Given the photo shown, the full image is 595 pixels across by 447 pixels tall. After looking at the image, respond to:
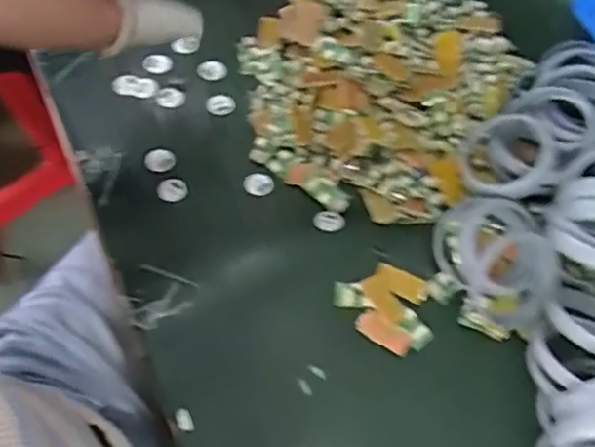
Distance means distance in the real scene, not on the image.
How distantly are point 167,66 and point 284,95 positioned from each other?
0.096 metres

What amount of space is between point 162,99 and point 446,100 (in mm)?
208

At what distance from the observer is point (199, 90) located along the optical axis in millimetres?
455

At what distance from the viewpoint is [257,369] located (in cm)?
36.3

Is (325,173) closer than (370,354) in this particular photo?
No

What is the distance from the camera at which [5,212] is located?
1.064 metres

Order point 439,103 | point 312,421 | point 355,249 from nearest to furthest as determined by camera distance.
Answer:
point 312,421 → point 355,249 → point 439,103

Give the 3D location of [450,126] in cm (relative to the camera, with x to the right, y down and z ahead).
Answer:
(11.0, -7.0, 44.0)

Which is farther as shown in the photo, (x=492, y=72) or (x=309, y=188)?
(x=492, y=72)

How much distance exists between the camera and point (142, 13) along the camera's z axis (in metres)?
0.333

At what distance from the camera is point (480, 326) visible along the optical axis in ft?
1.236

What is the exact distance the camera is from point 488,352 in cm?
37.5

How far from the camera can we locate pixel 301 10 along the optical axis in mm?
472

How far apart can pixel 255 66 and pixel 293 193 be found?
0.376 ft

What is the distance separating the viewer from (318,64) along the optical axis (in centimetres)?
45.5

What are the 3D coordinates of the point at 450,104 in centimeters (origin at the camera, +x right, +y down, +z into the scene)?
(11.1, -8.6, 44.3)

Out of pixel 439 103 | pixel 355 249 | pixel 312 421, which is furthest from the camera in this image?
pixel 439 103

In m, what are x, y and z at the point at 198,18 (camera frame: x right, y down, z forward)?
(-0.057, -0.118, 0.351)

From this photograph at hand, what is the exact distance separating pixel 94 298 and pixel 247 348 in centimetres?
22.2

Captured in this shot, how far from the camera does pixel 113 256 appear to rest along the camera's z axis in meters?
0.388

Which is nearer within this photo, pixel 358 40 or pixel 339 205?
pixel 339 205

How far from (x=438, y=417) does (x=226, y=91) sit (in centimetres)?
26.8

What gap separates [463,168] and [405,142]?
0.043m
